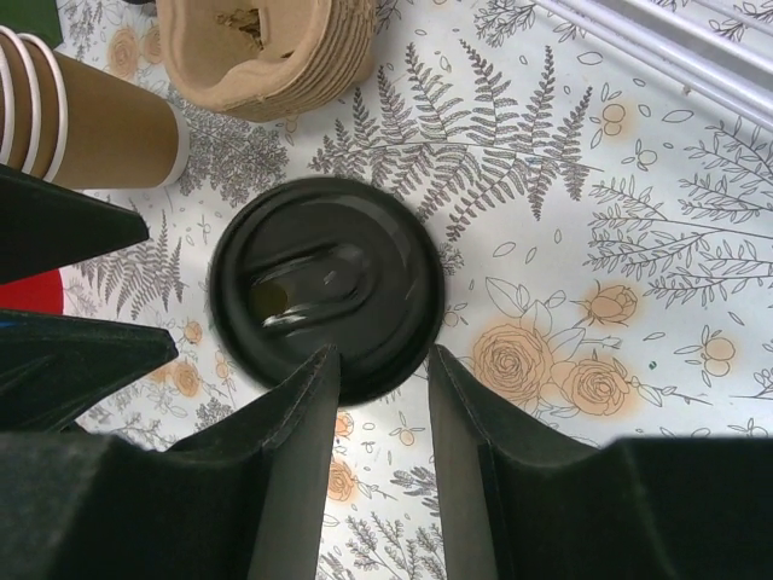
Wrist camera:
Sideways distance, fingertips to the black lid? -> Left 0.033 m.
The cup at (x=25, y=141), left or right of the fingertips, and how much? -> Left 0.184 m.
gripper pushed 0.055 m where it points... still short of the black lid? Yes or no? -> Yes.
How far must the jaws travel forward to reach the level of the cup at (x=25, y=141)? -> About 0.132 m.
